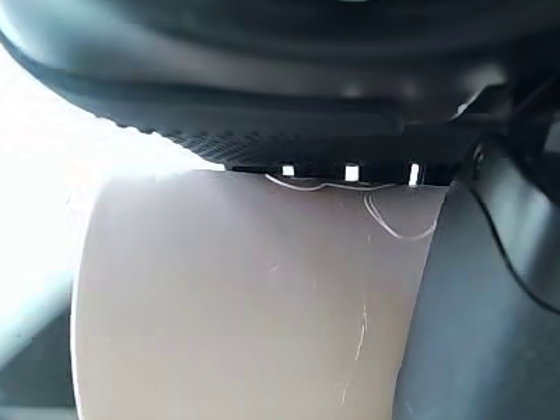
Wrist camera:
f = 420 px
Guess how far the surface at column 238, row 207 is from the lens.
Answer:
approx. 8.9 cm
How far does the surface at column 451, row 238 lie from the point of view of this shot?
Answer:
approx. 6.6 cm
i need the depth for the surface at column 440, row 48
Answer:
approx. 5.1 cm
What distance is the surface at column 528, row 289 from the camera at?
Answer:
approx. 5.2 cm
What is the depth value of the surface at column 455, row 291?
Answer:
approx. 6.4 cm
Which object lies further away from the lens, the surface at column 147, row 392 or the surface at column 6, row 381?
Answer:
the surface at column 6, row 381
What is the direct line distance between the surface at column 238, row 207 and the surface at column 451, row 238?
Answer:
approx. 4.3 cm
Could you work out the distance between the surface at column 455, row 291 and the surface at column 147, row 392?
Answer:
approx. 5.8 cm
